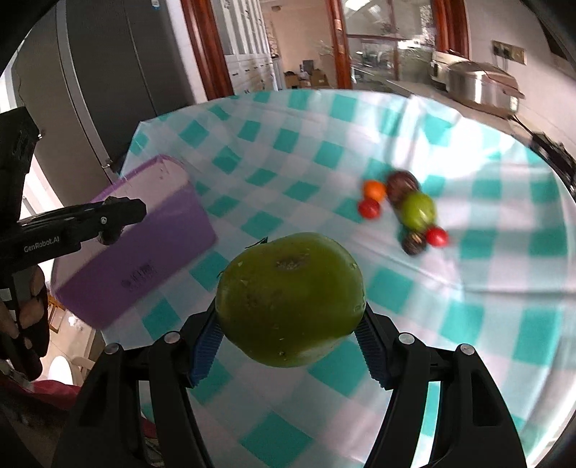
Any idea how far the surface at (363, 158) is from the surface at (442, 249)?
23.7 centimetres
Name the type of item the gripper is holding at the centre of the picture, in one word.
Fruit
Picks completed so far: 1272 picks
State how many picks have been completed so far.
So far, 1272 picks have been completed.
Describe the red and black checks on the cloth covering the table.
The checks on the cloth are teal and white, not red and black.
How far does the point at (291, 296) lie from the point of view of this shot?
7.4 centimetres
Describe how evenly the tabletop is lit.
The tabletop is brightly lit, with soft patches of light and shade across the cloth.
